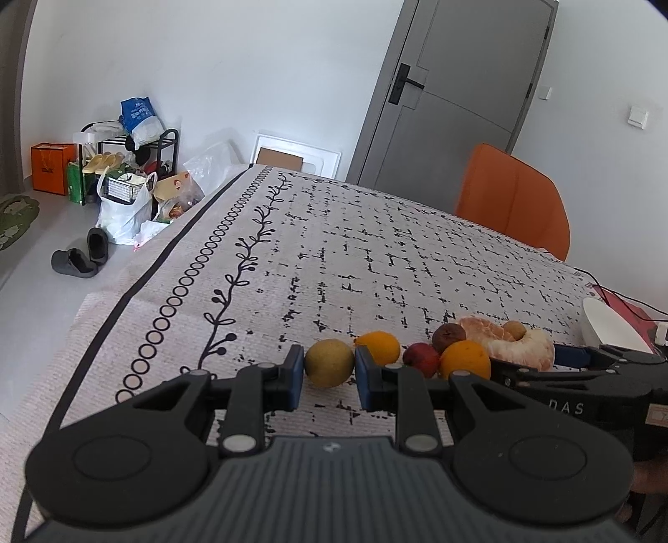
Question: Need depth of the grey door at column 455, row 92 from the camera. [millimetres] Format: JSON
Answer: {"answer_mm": 1364}

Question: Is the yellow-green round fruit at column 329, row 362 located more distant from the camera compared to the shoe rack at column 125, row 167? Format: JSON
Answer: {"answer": false}

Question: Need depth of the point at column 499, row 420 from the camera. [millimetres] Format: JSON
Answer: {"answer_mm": 62}

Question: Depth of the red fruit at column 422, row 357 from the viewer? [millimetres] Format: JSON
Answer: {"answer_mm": 183}

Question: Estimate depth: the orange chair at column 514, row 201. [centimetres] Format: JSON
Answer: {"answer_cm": 77.7}

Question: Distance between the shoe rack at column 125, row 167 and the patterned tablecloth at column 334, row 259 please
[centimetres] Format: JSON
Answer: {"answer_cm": 154.9}

